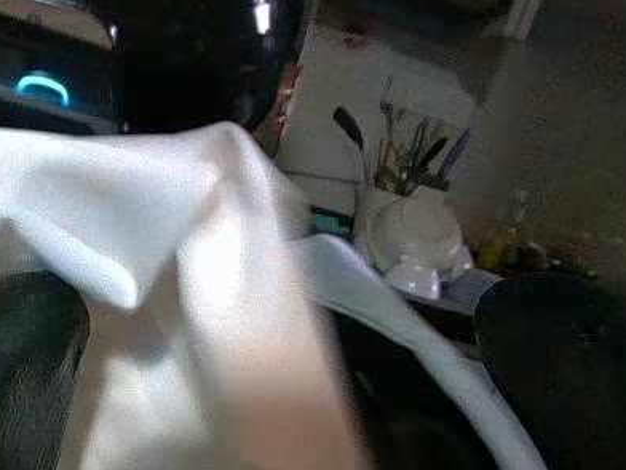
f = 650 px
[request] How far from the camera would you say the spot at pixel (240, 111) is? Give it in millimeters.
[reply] Estimated at 452 mm.
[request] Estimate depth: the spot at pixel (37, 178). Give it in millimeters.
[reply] Around 90 mm.
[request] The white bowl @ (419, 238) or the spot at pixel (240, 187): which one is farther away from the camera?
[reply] Farther: the white bowl @ (419, 238)
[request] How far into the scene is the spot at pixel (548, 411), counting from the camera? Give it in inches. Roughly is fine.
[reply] Roughly 3 in from the viewpoint.
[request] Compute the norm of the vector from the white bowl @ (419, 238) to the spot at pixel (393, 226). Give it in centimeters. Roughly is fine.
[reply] Close to 5 cm.
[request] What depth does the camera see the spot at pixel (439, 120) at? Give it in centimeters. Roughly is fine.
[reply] About 120 cm.
